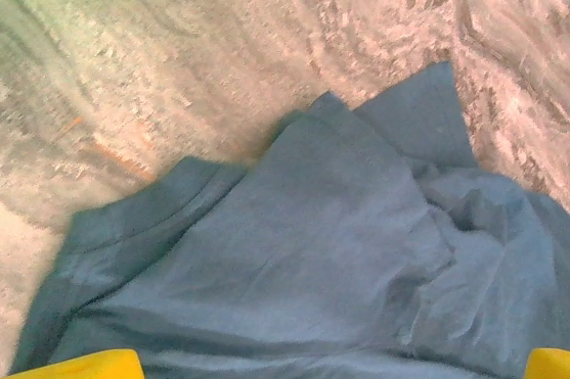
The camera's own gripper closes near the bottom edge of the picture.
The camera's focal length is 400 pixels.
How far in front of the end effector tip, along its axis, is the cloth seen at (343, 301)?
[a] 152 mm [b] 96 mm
[a]
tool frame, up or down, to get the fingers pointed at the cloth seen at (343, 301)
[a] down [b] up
[a]
